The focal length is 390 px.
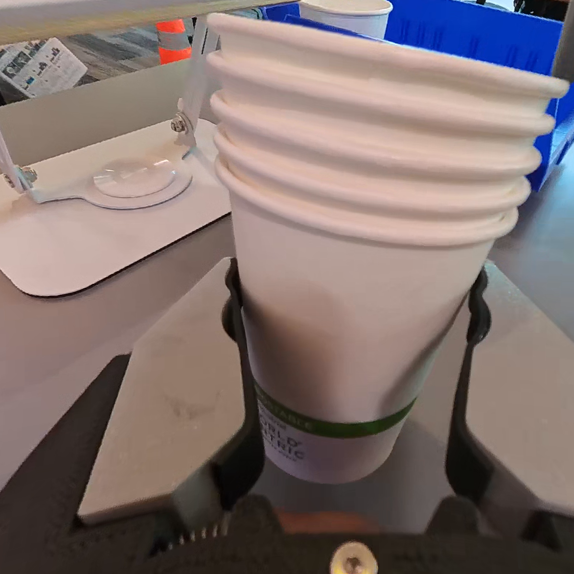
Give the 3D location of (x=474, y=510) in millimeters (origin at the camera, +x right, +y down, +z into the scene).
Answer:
(28, 33, 54)

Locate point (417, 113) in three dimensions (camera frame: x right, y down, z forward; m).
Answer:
(0.024, -0.030, 0.067)

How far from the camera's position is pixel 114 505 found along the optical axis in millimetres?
66

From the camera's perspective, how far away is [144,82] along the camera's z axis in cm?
52.4

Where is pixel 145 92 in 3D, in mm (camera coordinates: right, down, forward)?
(-155, -225, 502)

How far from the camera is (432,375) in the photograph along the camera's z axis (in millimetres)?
213

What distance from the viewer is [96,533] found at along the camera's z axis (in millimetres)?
62

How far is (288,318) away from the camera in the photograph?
0.106 metres

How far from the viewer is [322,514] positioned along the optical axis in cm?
16.8

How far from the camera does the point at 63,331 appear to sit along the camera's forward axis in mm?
256

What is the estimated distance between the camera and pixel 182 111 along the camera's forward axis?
1.246 feet

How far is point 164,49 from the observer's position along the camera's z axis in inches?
68.19
